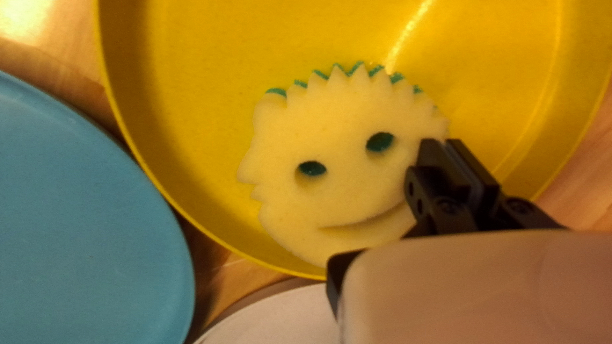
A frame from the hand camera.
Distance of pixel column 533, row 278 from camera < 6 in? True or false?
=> true
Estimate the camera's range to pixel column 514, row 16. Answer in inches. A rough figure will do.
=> 7 in
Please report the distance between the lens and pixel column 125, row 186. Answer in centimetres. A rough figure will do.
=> 19 cm
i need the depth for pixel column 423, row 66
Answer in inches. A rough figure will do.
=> 7 in
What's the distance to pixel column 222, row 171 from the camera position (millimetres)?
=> 194 mm
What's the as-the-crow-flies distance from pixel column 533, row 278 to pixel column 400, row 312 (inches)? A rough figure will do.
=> 1 in
